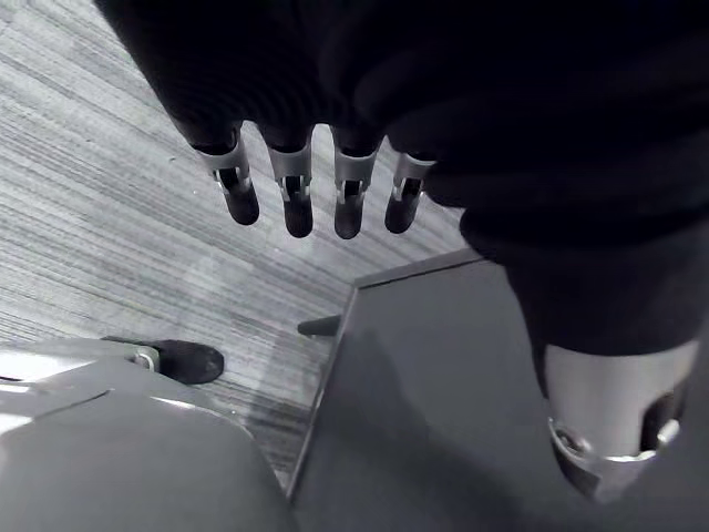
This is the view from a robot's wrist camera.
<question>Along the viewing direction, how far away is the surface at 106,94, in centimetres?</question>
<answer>52.8cm</answer>
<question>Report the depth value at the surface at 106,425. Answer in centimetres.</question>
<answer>13.8cm</answer>
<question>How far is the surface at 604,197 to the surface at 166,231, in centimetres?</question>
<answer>62.5cm</answer>
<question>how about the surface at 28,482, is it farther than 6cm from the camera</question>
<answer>Yep</answer>
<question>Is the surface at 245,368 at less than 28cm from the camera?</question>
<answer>Nope</answer>
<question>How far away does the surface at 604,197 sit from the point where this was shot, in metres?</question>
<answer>0.051m</answer>
